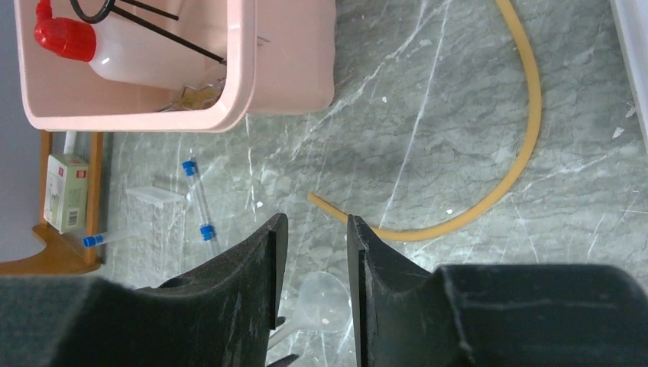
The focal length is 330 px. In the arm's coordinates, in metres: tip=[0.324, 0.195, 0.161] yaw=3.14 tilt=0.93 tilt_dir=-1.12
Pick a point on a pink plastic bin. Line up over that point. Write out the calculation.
Pink plastic bin: pixel (273, 34)
Spot straight below the gripper: (416, 194)
Gap right in the picture ≈ -0.053 m
Gap up in the picture ≈ 0.104 m
Picture right, in the arm's axes = (cos(yaw), sin(yaw)) = (cos(3.14), sin(3.14)) = (-1.000, 0.002)
Picture up, in the arm's axes = (-sin(yaw), cos(yaw)) = (-0.002, -1.000)
Move = gap right × picture right + gap up × picture up = -0.053 × (-1.000, 0.002) + 0.104 × (-0.002, -1.000) = (0.053, -0.104) m
New position = tip + move = (0.324, 0.195) + (0.053, -0.104) = (0.377, 0.091) m
Distance to move = √(0.053² + (-0.104)²) = 0.117 m
Lined up before moving (within 0.02 m)? 0.117 ≥ 0.02, so no
